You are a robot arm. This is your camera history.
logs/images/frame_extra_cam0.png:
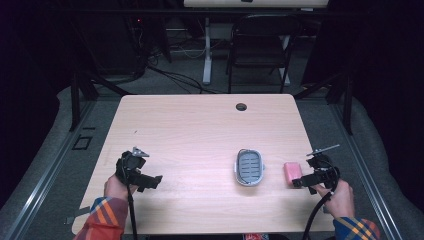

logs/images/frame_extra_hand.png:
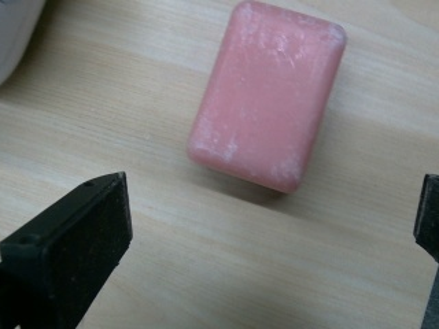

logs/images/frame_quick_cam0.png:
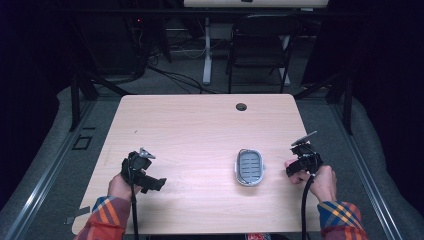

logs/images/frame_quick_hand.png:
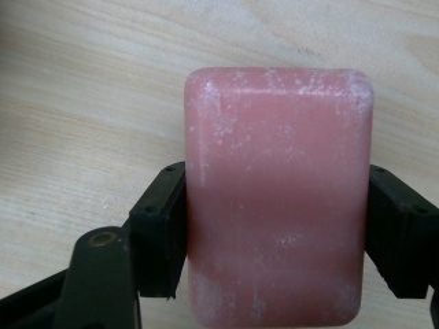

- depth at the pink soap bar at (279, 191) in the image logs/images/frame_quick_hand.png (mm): 75
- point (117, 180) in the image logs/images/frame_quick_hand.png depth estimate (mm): 134
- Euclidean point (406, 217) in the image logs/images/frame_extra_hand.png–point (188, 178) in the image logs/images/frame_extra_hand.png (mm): 111
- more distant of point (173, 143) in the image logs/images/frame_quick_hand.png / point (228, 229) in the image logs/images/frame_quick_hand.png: point (173, 143) in the image logs/images/frame_quick_hand.png
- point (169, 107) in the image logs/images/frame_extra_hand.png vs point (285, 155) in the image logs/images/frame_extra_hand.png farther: point (169, 107) in the image logs/images/frame_extra_hand.png
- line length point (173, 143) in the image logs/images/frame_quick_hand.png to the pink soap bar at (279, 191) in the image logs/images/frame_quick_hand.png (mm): 66
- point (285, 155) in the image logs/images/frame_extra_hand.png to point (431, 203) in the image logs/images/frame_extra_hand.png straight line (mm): 55
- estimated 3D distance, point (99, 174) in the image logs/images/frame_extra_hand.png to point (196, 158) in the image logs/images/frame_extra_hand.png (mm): 66
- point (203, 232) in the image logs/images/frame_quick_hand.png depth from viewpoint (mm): 80
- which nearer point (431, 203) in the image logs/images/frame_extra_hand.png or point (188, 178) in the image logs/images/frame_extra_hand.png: point (431, 203) in the image logs/images/frame_extra_hand.png
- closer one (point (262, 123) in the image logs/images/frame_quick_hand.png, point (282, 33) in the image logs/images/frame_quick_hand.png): point (262, 123) in the image logs/images/frame_quick_hand.png
